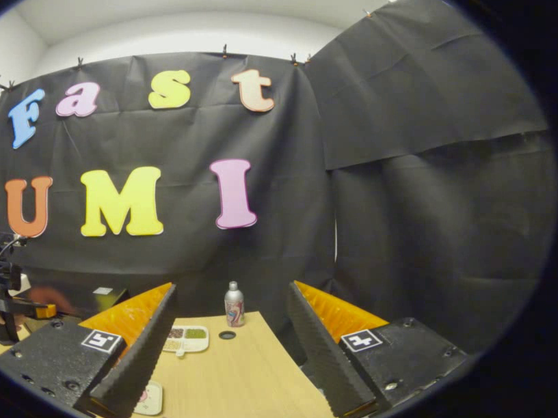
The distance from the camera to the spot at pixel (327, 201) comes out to 101.3 centimeters.
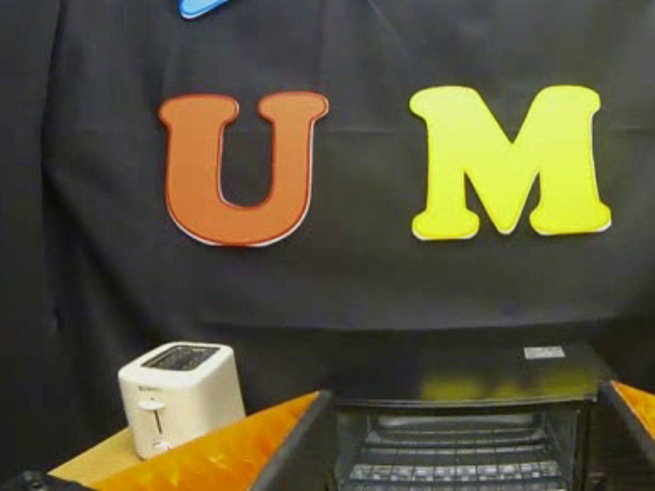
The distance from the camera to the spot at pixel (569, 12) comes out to 80.6 centimeters.
